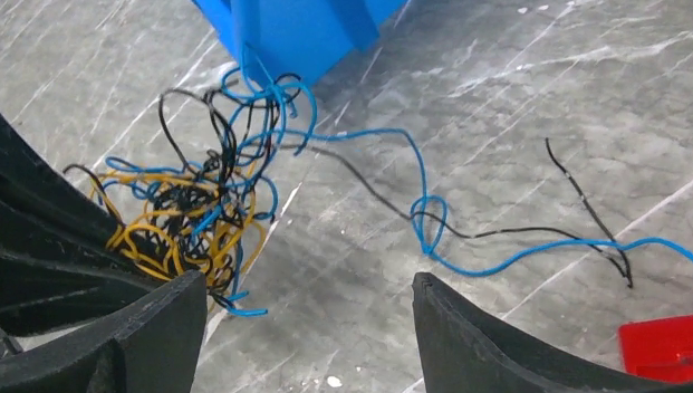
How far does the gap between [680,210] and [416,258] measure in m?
0.12

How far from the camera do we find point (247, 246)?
0.30 metres

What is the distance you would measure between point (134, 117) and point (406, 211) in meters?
0.25

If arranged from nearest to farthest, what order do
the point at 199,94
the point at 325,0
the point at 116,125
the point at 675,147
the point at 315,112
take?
the point at 675,147
the point at 325,0
the point at 315,112
the point at 199,94
the point at 116,125

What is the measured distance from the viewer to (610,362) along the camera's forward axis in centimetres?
20.7

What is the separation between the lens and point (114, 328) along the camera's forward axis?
9.3 centimetres

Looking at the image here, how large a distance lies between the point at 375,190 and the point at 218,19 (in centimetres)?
13.9

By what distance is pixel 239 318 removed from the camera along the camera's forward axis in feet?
0.94

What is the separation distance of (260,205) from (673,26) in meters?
0.24

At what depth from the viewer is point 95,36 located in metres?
0.44

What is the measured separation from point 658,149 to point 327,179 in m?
0.17

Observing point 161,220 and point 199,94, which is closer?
point 161,220

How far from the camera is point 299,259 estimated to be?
0.28 meters

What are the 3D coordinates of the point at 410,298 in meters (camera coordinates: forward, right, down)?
(0.250, 0.032, 0.053)

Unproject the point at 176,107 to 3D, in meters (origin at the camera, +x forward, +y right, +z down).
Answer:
(0.367, -0.130, -0.068)

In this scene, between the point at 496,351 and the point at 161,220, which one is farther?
the point at 161,220

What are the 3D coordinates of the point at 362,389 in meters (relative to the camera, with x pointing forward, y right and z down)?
(0.244, 0.008, 0.099)

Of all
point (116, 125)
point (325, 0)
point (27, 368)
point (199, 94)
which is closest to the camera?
point (27, 368)

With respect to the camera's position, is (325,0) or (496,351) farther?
(325,0)

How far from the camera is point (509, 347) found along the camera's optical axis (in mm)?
86

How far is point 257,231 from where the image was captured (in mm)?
301

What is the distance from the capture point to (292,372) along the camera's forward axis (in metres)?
0.26

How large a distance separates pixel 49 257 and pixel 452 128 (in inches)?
7.99
